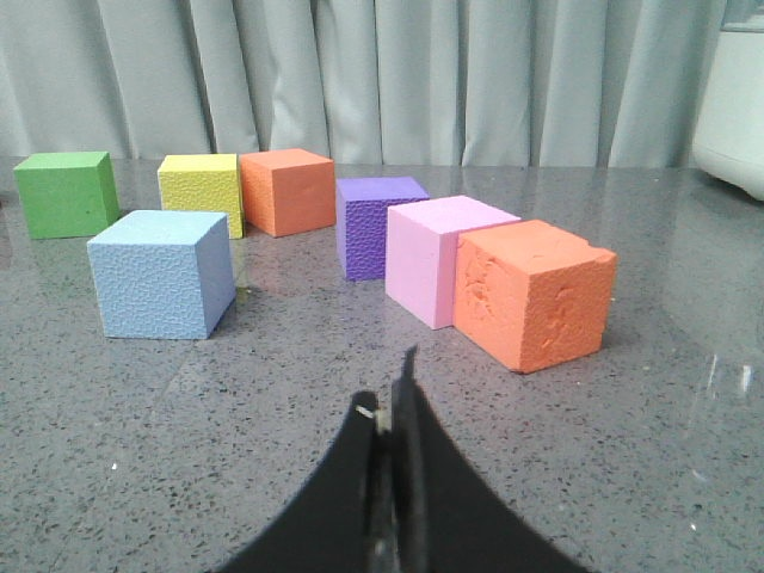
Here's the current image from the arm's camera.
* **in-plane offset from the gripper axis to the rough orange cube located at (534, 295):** Right 7 cm, down 4 cm
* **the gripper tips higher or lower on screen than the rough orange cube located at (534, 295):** Lower
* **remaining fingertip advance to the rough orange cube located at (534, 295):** 17 cm
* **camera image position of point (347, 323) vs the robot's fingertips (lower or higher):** Higher
